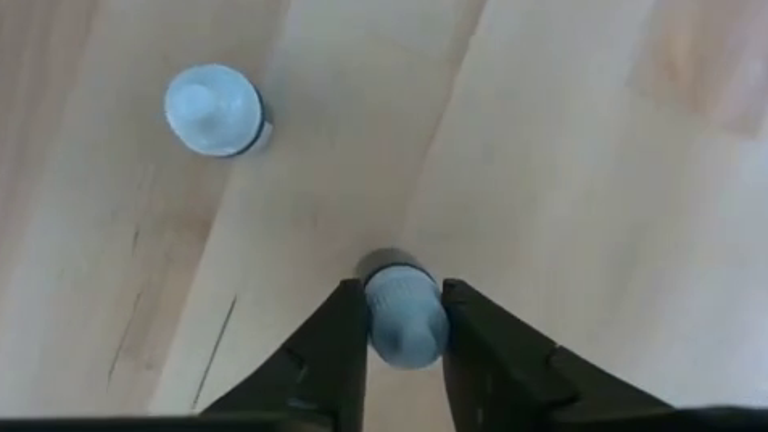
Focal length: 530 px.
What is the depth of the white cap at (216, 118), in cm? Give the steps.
Real size ≈ 1.7 cm
Endpoints: (199, 66), (229, 155)
Size in the image = √((229 - 199)² + (155 - 66)²) = 94 px
Depth = focal length × real size / size in the image = 530 × 1.7 / 94 = 9.6 cm
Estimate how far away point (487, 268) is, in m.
0.143
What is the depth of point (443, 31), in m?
0.135
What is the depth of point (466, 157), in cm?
13.9
